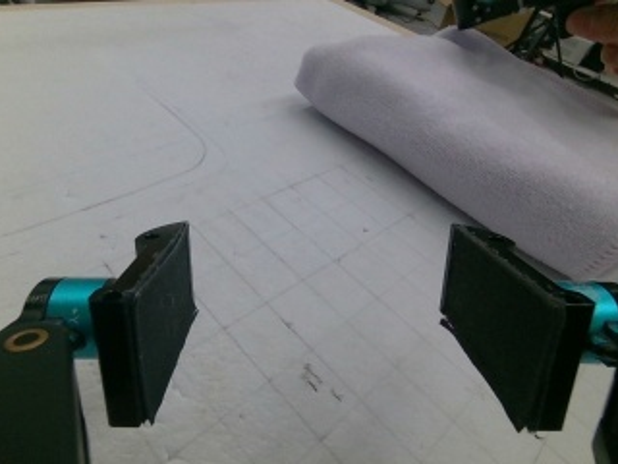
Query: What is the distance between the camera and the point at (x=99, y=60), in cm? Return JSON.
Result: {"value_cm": 26.7}
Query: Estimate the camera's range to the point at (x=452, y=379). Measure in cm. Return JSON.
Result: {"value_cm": 15.3}
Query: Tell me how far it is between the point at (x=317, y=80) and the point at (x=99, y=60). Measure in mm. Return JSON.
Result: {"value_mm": 147}
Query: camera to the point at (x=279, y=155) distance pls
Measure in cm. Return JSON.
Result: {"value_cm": 23.3}
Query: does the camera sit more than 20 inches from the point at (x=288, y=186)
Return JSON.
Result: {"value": false}
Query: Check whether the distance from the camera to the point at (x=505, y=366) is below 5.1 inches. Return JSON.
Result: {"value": true}
